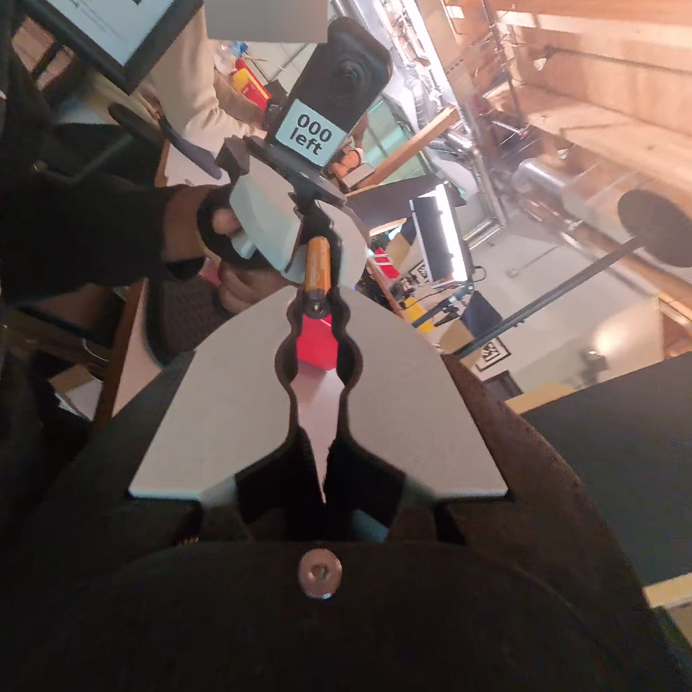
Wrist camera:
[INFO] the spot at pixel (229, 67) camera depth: 185.8 cm
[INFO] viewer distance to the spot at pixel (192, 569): 5.1 cm
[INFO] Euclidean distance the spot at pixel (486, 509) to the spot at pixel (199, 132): 100.0 cm
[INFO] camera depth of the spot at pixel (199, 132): 82.1 cm
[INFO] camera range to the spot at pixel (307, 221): 19.6 cm
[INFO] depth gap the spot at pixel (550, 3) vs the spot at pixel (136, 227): 286.5 cm
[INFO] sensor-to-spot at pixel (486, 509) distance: 6.7 cm
